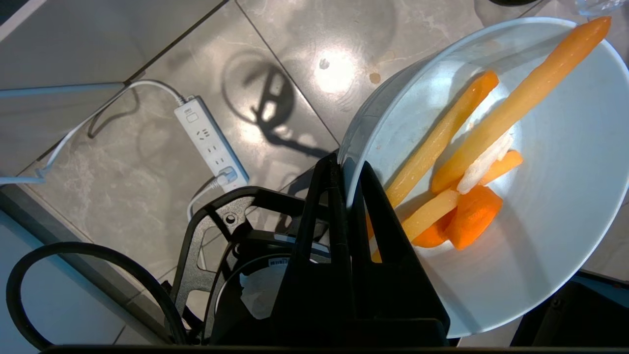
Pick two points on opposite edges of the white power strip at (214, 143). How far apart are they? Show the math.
Real size ≈ 6.0 cm
Edge pixels: (200, 153), (224, 138)
Size in pixels = √((224 − 200)² + (153 − 138)²) = 28 px
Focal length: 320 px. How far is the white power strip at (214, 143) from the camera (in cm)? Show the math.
Depth = focal length × real size / size in pixels = 320 × 6.0 / 28 = 68.6 cm
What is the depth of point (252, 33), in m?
0.633
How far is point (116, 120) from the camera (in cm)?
65.7
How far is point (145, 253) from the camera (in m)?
0.765
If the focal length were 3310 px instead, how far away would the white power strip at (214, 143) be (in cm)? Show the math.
Depth = focal length × real size / size in pixels = 3310 × 6.0 / 28 = 709.3 cm
